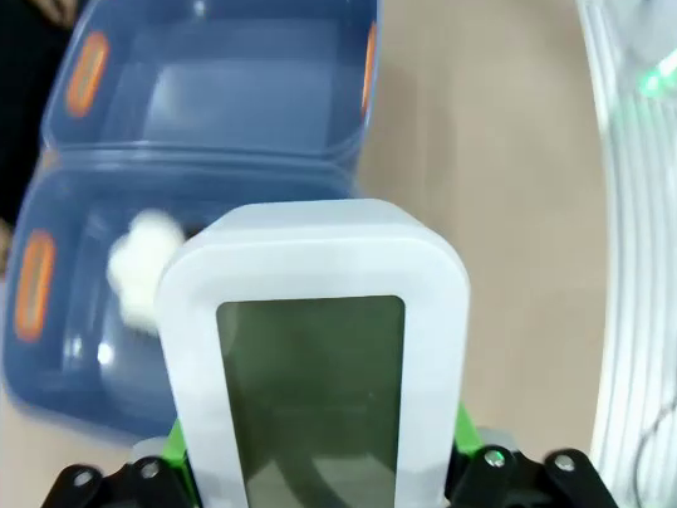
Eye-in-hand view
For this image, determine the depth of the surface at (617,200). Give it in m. around 0.545 metres
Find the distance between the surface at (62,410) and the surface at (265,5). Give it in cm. around 41.5 centimetres
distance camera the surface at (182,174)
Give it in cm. around 32.3 centimetres
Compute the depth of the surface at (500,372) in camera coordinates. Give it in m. around 0.366 metres
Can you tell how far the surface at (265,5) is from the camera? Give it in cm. around 41.1 centimetres
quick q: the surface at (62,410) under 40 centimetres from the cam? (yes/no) yes
